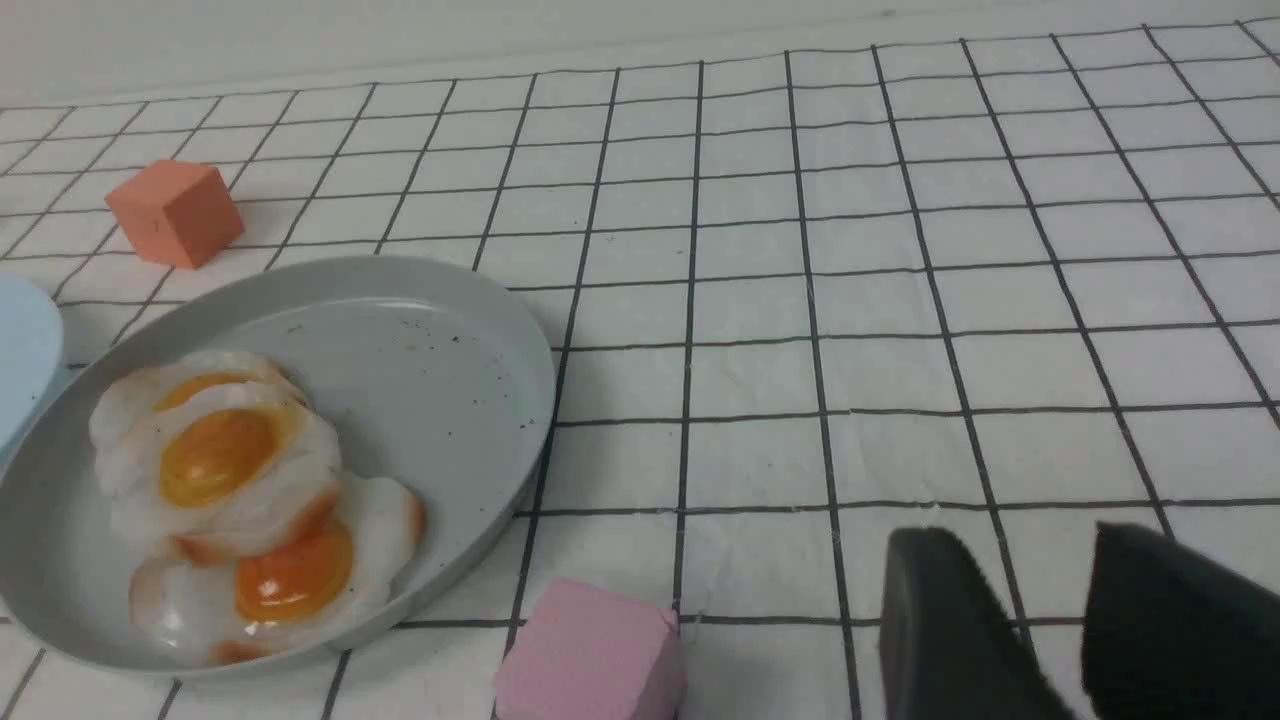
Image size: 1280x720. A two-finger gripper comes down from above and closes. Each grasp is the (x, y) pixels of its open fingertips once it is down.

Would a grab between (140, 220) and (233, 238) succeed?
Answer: Yes

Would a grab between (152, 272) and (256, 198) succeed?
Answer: Yes

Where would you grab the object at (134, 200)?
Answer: [[125, 277], [231, 184]]

